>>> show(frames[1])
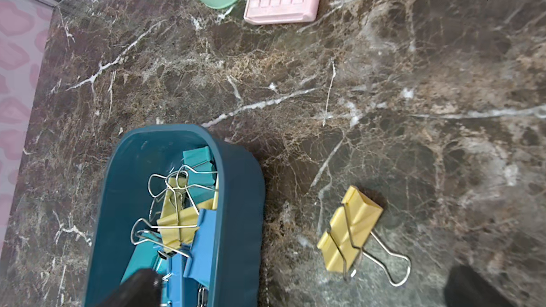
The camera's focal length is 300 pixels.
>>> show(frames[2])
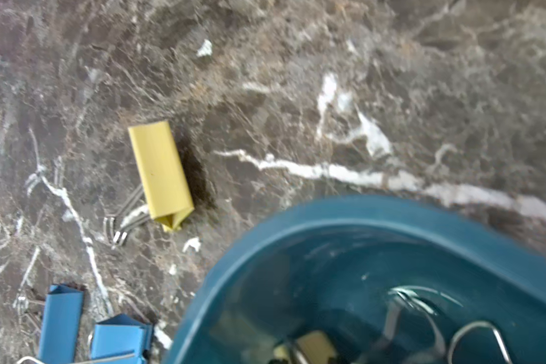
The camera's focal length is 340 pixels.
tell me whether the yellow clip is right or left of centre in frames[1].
Right

